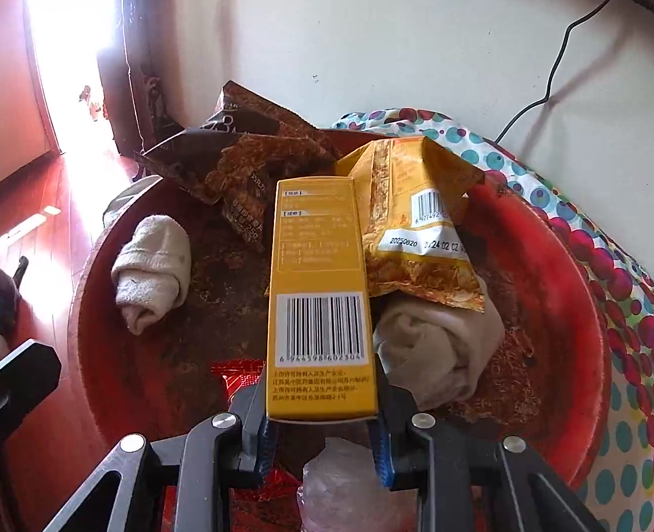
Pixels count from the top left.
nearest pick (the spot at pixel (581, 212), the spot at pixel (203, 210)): the spot at pixel (203, 210)
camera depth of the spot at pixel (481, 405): 5.6 inches
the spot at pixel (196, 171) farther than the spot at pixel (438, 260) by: 1.6 inches
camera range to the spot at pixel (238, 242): 8.4 inches
